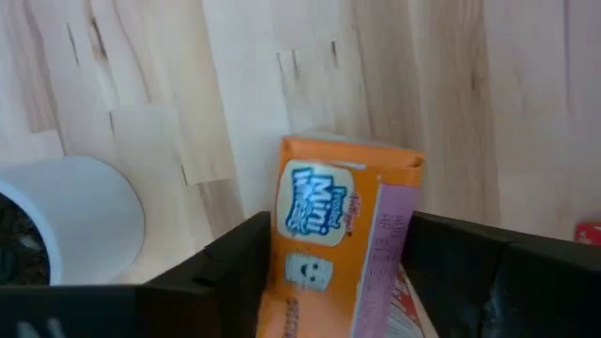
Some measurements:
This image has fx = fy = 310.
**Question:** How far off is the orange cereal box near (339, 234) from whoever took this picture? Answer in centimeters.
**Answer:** 8.3 cm.

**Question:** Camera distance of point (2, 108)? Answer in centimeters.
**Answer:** 25.2 cm.

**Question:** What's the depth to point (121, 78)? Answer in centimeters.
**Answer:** 23.2 cm.

